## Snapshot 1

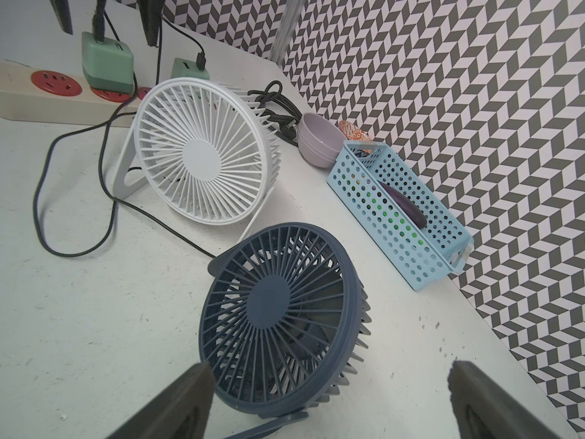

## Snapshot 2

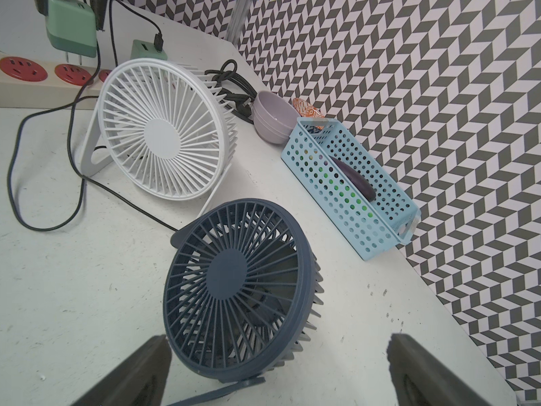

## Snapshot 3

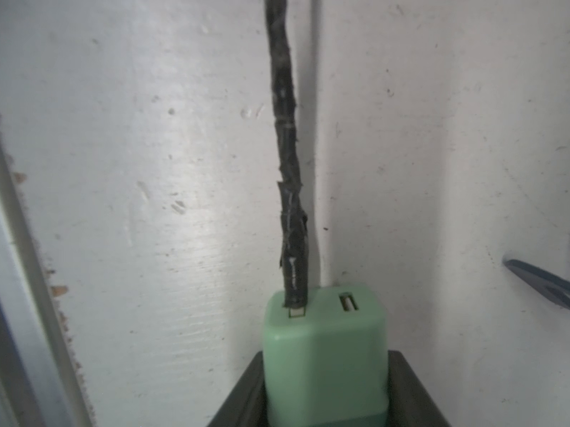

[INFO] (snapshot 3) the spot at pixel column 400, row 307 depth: 9.8 cm
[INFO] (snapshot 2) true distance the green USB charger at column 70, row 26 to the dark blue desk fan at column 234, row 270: 31.1 cm
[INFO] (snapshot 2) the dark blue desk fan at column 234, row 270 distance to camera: 16.8 cm
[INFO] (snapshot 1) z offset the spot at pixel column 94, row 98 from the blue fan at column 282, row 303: 13.4 cm
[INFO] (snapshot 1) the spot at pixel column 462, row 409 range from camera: 7.6 cm
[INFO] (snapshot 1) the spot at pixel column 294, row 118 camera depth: 55.3 cm
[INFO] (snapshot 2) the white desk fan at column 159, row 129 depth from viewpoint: 22.4 cm
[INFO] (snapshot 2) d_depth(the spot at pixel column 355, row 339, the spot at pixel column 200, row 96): 12.0 cm
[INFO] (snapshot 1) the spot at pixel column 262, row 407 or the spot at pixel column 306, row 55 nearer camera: the spot at pixel column 262, row 407
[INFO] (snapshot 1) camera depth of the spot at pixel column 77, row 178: 27.1 cm
